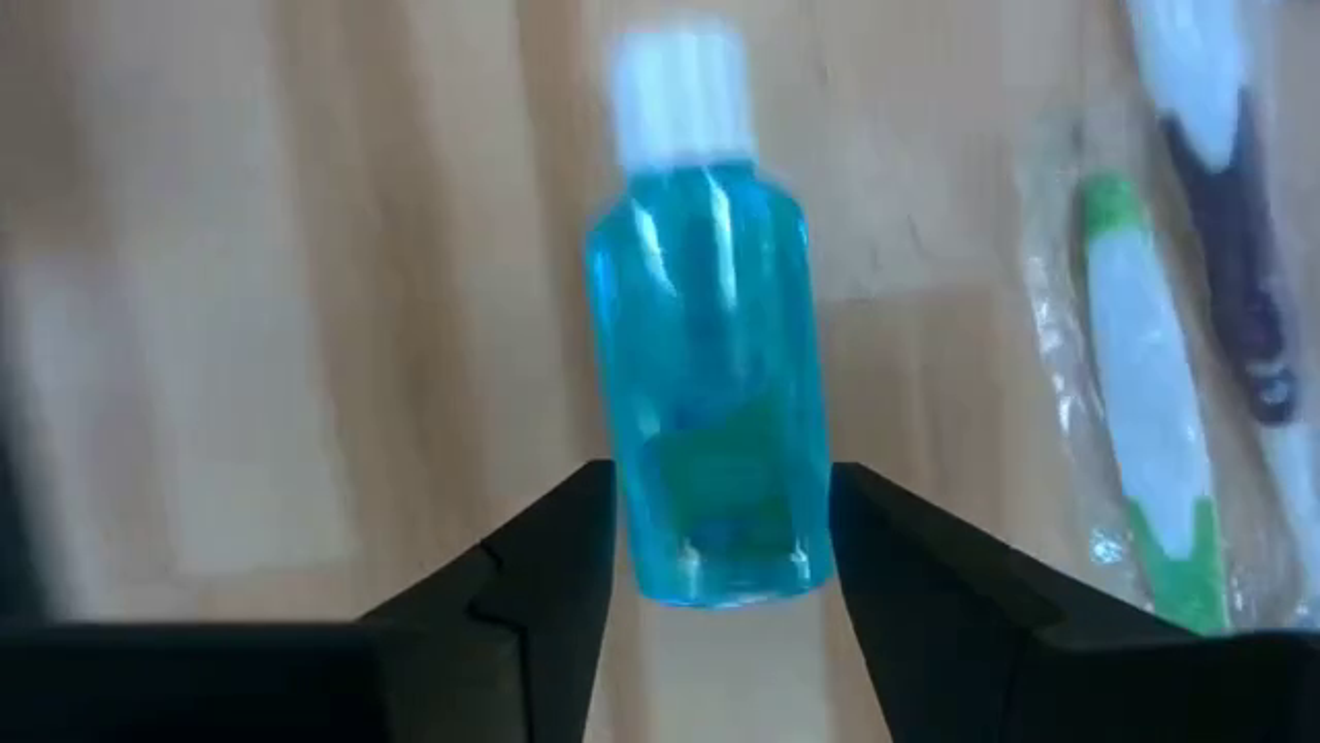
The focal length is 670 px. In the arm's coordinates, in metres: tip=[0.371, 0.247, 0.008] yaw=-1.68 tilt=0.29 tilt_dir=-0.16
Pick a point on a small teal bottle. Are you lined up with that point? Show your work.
Small teal bottle: at (706, 393)
Spot straight below the gripper: (724, 488)
Offset right in the image ≈ -0.003 m
Offset up in the image ≈ 0.016 m
Image right, in the arm's axes = (cos(yaw), sin(yaw)) = (cos(-1.68), sin(-1.68)) = (-0.109, -0.994)
Image up, in the arm's axes = (-sin(yaw), cos(yaw)) = (0.994, -0.109)
Move = offset right · image right + offset up · image up = -0.003 · (-0.109, -0.994) + 0.016 · (0.994, -0.109) = (0.016, 0.001) m
New position = tip + move = (0.371, 0.247) + (0.016, 0.001) = (0.387, 0.248) m
Distance to move = √(0.016² + 0.001²) = 0.016 m
Lined up (within 0.02 m)? 0.016 < 0.02, so yes
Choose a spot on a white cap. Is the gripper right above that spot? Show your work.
White cap: at (681, 93)
Spot straight below the gripper: (724, 488)
Offset right in the image ≈ -0.008 m
Offset up in the image ≈ 0.060 m
Image right, in the arm's axes = (cos(yaw), sin(yaw)) = (cos(-1.68), sin(-1.68)) = (-0.109, -0.994)
Image up, in the arm's axes = (-sin(yaw), cos(yaw)) = (0.994, -0.109)
Move = offset right · image right + offset up · image up = -0.008 · (-0.109, -0.994) + 0.060 · (0.994, -0.109) = (0.061, 0.001) m
New position = tip + move = (0.371, 0.247) + (0.061, 0.001) = (0.432, 0.248) m
Distance to move = √(0.061² + 0.001²) = 0.061 m
Lined up (within 0.02 m)? 0.061 ≥ 0.02, so no
